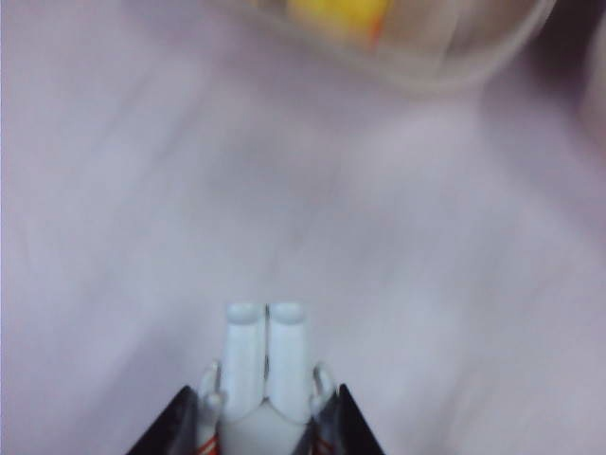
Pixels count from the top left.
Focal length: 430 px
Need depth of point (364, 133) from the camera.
Approximately 218 mm
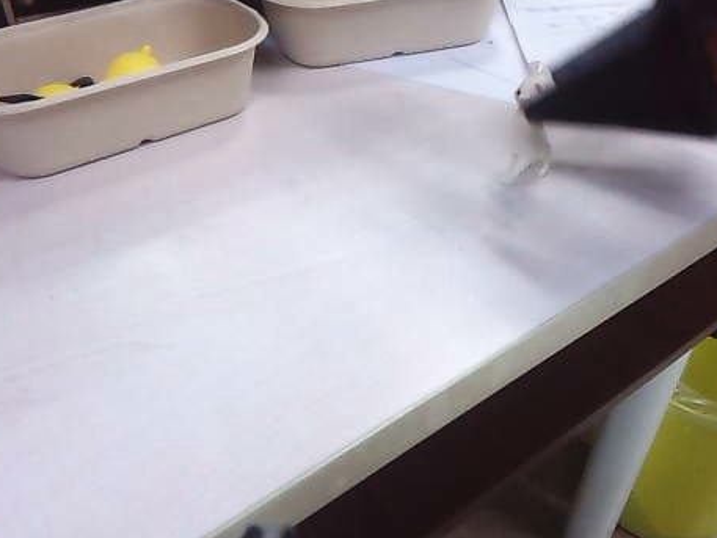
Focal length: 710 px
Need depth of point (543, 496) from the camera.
Approximately 1064 mm
